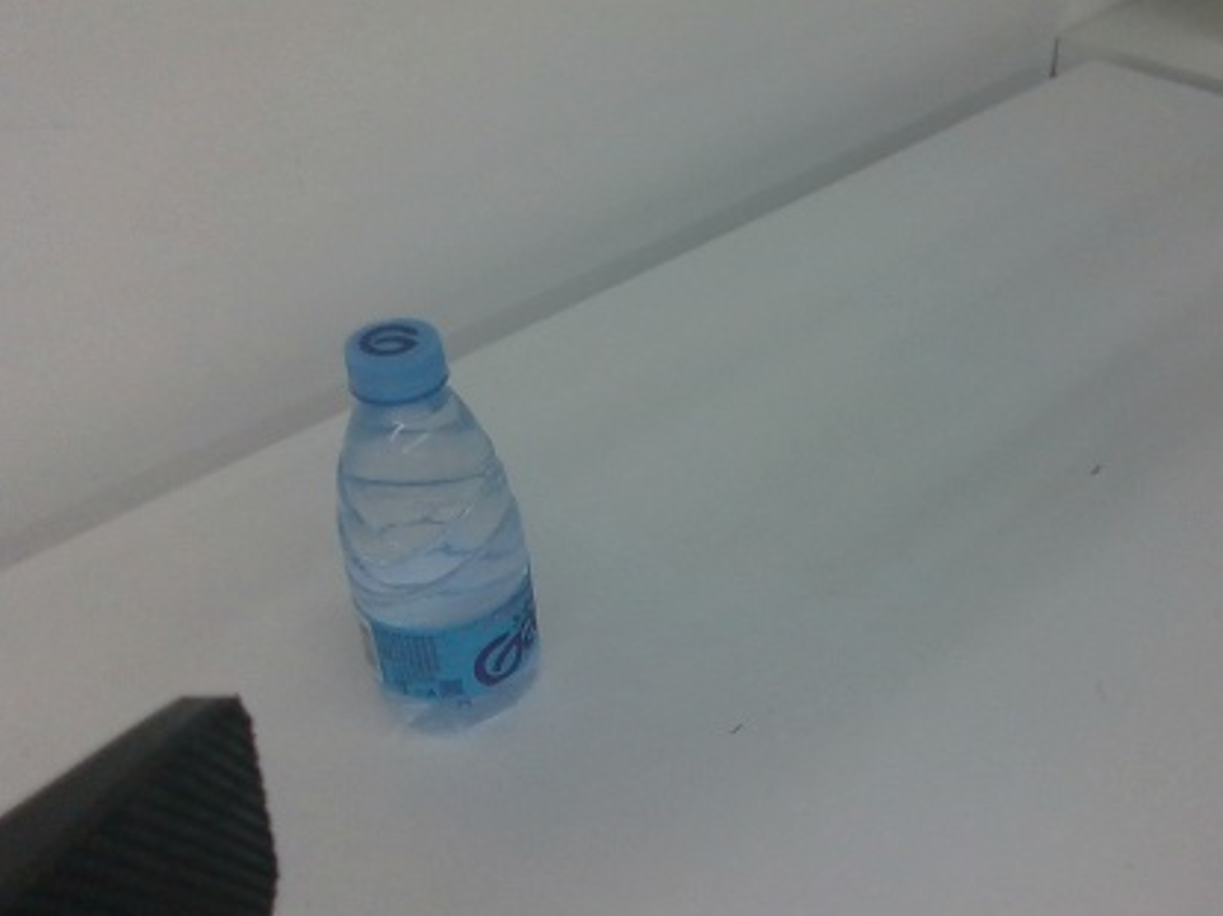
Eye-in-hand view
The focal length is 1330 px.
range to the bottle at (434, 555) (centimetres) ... 46.6
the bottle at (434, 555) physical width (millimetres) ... 62
